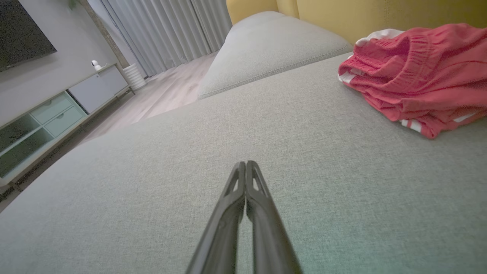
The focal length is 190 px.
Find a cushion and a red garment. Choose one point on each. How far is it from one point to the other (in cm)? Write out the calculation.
Cushion: at (274, 43), depth ≈ 69.5 cm
Red garment: at (416, 72), depth ≈ 16.3 cm
Difference in the image plane ≈ 33.8 cm
Depth difference = 69.5 - 16.3 = 53.2 cm
Total distance = sqrt(difference in the image plane^2 + depth difference^2) = sqrt(33.8^2 + 53.2^2) = 63.0 cm
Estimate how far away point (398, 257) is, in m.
0.124
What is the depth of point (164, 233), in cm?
19.6
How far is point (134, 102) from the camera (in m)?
2.530
